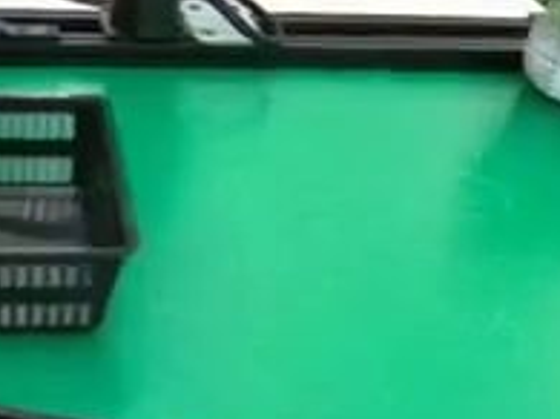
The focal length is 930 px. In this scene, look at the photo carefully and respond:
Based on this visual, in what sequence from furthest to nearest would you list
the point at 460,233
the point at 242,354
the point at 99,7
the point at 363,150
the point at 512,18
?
1. the point at 512,18
2. the point at 99,7
3. the point at 363,150
4. the point at 460,233
5. the point at 242,354

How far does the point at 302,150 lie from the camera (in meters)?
0.588

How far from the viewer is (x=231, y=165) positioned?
56.1 cm

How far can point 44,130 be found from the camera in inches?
19.31

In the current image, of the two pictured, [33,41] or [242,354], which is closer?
[242,354]

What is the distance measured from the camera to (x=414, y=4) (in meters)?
0.818

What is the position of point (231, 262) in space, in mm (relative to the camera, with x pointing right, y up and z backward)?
(-25, -27, -471)

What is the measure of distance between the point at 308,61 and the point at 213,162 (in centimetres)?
17.1

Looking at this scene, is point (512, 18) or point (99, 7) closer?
point (99, 7)

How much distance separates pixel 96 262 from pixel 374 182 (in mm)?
233

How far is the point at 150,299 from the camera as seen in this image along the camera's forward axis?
431 millimetres

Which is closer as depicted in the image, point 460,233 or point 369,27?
point 460,233

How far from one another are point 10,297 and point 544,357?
0.785 ft

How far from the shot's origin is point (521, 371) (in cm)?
43.1

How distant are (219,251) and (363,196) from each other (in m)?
0.109

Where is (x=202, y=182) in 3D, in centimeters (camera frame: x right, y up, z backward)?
(-4.5, 1.5, -53.8)

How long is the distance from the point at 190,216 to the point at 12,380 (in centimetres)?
16.2

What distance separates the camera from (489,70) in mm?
745

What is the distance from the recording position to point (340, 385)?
40.1 cm

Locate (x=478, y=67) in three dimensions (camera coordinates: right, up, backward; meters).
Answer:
(0.139, 0.100, -0.740)

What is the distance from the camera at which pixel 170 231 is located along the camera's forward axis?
1.598 ft

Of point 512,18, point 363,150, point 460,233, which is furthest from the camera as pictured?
point 512,18

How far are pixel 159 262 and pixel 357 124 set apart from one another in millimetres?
216
